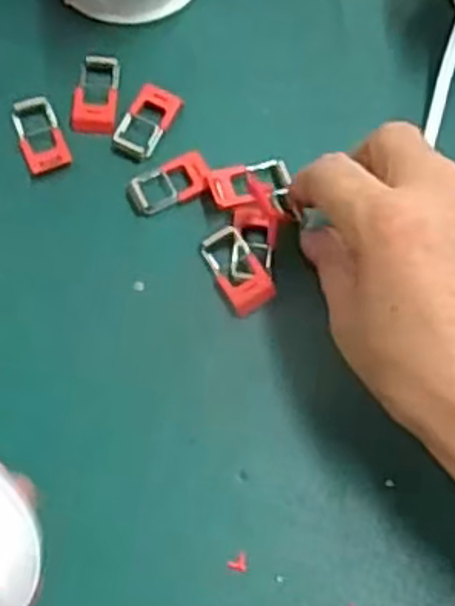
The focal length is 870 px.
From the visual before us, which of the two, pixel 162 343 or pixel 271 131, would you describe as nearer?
pixel 162 343

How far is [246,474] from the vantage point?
338 millimetres

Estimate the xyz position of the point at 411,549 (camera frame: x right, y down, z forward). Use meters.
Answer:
(0.070, 0.094, 0.329)

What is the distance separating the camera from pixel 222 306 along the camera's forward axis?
14.22 inches

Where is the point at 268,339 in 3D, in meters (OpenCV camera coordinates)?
(0.016, 0.015, 0.357)

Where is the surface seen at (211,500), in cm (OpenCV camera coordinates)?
(-0.6, 7.7, 33.4)

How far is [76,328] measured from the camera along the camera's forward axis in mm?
355

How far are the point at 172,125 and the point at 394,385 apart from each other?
162 millimetres

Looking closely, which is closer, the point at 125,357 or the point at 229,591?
the point at 229,591

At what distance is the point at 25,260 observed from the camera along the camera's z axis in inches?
14.35

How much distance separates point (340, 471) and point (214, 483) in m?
0.05

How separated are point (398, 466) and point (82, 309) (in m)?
0.14

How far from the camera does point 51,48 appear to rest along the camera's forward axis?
0.40 m

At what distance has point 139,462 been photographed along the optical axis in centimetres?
33.9

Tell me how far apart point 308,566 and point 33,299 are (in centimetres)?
15.4

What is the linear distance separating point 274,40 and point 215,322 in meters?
0.14

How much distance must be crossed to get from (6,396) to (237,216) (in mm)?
121

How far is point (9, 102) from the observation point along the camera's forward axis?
388 millimetres

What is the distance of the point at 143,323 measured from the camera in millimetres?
359

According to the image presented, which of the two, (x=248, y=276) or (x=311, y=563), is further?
(x=248, y=276)

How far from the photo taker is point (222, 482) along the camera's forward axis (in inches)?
13.27

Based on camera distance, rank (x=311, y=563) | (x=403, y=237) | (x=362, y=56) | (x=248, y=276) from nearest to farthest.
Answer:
(x=403, y=237) → (x=311, y=563) → (x=248, y=276) → (x=362, y=56)

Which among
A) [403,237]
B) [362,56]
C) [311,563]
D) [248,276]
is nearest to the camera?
[403,237]
